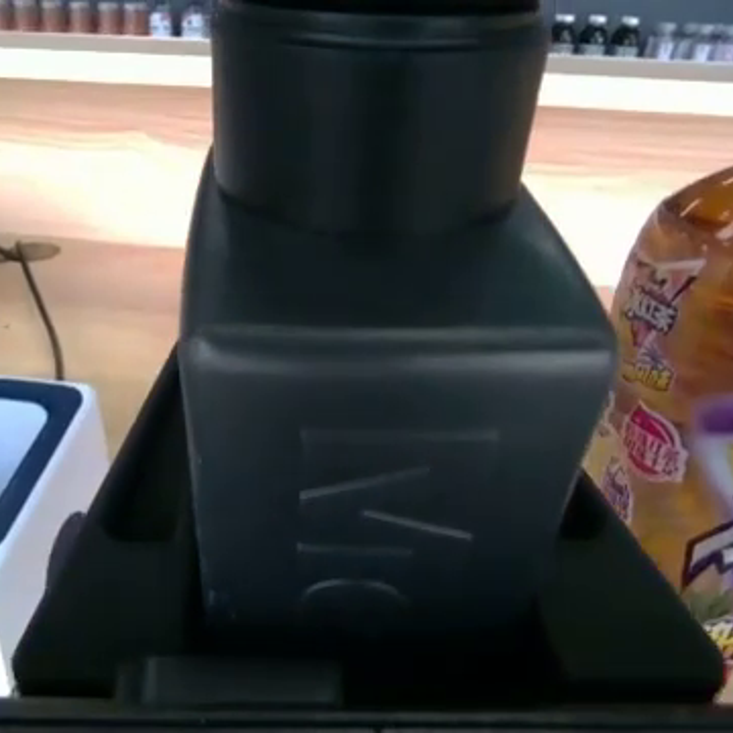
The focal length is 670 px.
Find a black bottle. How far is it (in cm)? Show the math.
Location: (398, 334)
Edges: (182, 327), (609, 327)
Apparent span = 609 - 182 = 427 px
Actual span ≈ 3.7 cm
Distance = focal length * actual span / apparent span = 670 * 3.7 / 427 = 5.8 cm
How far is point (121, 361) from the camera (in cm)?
44.9
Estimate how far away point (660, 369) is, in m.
0.157
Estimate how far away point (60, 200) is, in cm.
62.3
